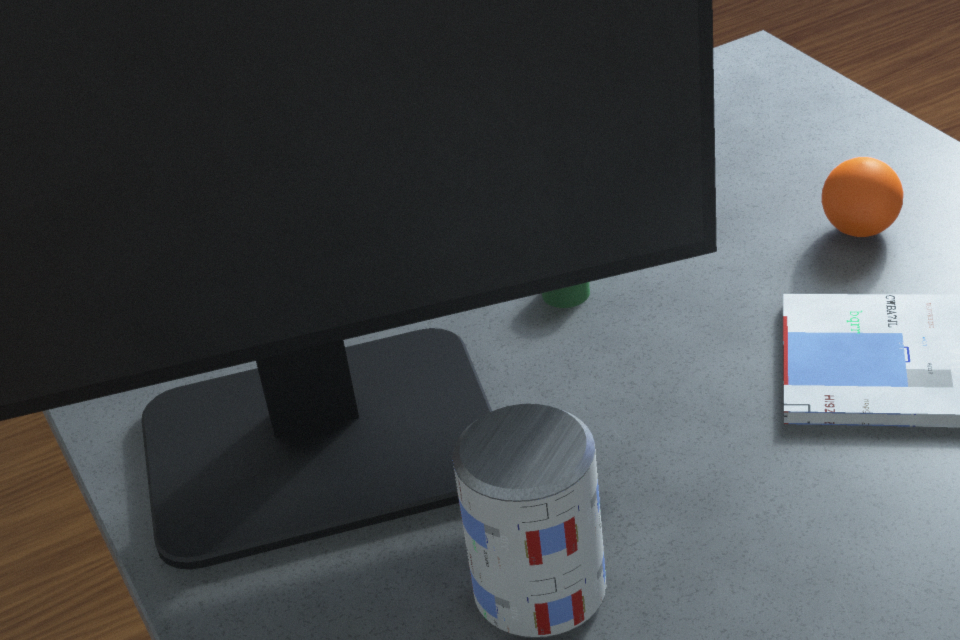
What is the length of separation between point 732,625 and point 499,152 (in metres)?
0.295

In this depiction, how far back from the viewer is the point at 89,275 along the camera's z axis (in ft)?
2.793

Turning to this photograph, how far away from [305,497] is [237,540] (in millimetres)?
50

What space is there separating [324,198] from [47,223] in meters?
0.153

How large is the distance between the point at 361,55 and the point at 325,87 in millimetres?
26

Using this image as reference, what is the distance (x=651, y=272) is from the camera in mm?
1080

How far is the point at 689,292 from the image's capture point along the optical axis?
3.465 ft

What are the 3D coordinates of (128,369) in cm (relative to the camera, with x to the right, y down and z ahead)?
(-20.8, 2.9, 89.3)

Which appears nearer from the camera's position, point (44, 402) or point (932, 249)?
point (44, 402)

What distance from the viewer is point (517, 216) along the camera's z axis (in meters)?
0.900

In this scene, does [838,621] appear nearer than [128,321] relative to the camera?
Yes

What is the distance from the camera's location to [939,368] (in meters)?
0.946

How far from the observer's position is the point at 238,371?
3.409 ft

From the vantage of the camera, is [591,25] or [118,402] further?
[118,402]

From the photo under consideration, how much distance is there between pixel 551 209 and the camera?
2.962 feet

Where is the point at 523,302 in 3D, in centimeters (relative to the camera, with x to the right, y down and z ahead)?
(3.1, -1.2, 106.8)

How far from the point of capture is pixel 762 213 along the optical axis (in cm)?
112.5
